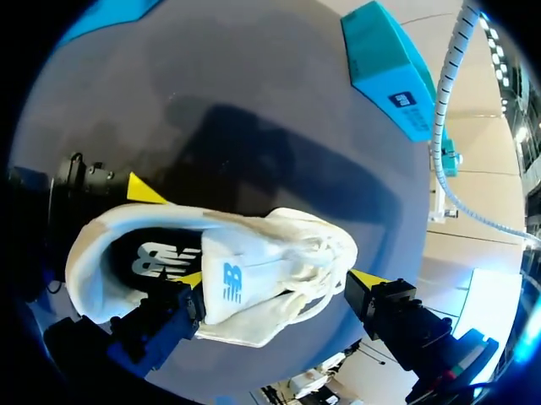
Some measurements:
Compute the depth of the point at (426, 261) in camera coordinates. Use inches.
55.4 in

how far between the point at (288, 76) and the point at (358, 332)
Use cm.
60.4 cm

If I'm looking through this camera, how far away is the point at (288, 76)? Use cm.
20.5 cm

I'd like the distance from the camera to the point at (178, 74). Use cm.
13.3 cm

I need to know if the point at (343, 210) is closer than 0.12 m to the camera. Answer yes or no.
No

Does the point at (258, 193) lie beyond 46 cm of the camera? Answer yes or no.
No

